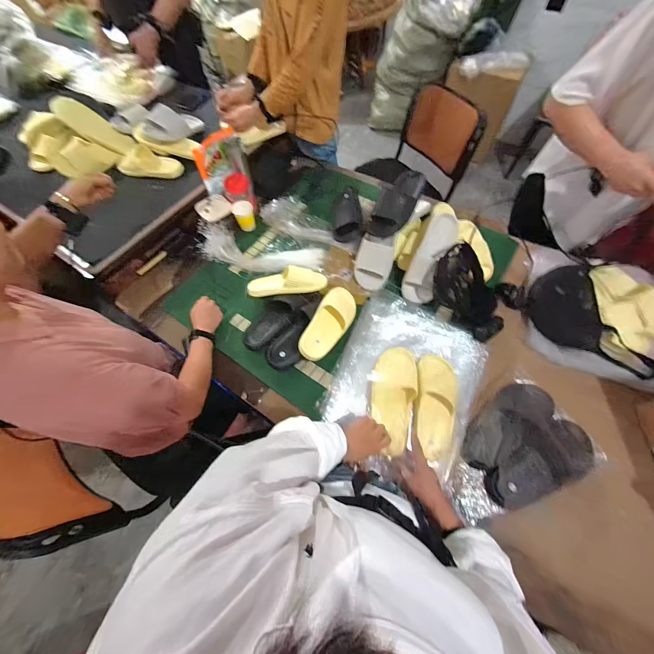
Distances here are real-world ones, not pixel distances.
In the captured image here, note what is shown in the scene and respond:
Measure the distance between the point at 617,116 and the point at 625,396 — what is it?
0.645 meters

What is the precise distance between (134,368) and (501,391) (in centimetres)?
82.6

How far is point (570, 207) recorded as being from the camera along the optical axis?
84.4 cm

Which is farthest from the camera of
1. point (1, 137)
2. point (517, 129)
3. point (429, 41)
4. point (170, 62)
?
point (517, 129)

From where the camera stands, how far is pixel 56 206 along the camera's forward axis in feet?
2.510

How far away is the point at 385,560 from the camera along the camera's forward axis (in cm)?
23.8

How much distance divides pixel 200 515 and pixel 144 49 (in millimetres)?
1683

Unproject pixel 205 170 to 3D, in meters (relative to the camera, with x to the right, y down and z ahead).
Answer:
(-0.406, -0.521, 0.943)

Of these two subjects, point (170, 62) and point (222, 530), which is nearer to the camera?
point (222, 530)

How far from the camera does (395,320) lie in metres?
0.788

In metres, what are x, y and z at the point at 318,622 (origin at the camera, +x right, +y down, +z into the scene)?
(-0.005, 0.159, 0.153)

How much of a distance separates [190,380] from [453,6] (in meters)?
2.211

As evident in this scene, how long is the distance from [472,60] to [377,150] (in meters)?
0.754

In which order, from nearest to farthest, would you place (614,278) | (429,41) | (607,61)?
(607,61) → (614,278) → (429,41)

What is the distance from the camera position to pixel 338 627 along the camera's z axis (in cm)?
15.9

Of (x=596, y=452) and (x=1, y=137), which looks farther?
(x=1, y=137)

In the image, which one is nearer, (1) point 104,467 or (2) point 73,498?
(1) point 104,467

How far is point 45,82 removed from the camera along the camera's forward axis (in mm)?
1172

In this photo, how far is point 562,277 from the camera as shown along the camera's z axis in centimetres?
79.4

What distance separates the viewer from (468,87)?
160.6 centimetres

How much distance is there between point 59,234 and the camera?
77.2cm

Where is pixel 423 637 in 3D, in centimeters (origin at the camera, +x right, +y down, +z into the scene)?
(6.8, 21.8, 20.0)

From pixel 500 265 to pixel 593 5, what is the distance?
1.594m
